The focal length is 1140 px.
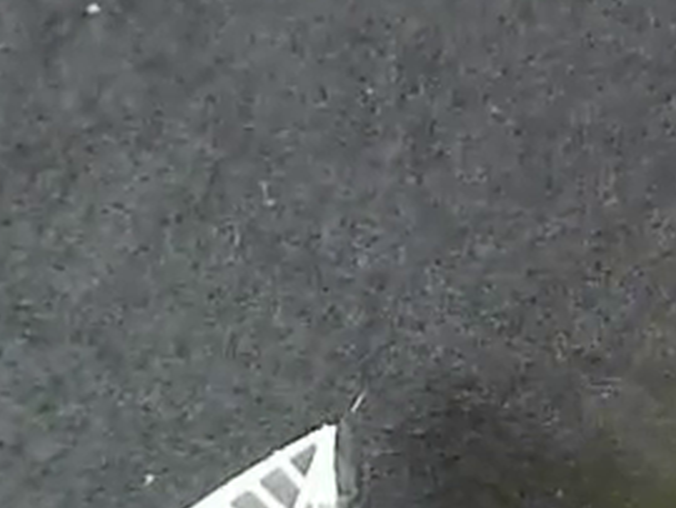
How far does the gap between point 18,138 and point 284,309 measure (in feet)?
0.122

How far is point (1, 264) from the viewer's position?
14.3cm

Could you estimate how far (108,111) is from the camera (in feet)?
0.460

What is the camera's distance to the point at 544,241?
0.136 m

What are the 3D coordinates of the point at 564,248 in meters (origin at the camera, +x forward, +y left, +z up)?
(0.136, -0.027, 0.001)

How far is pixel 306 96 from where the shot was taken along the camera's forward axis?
13.8 cm

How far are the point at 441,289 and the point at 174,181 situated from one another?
3.5 centimetres

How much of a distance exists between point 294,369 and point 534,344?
3.0 centimetres

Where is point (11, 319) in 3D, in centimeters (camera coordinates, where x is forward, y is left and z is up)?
(14.4, 3.9, -0.8)

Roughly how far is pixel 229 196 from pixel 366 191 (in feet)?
0.054

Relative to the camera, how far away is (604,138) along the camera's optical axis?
134 millimetres

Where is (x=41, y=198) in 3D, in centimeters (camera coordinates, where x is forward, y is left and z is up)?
(14.2, 3.5, 0.7)

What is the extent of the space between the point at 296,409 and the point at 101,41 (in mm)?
50

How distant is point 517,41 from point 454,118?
0.012 m

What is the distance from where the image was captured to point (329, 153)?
5.43 inches

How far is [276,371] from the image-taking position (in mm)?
141

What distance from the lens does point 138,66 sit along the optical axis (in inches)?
5.48

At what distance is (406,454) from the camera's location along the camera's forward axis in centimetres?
14.0
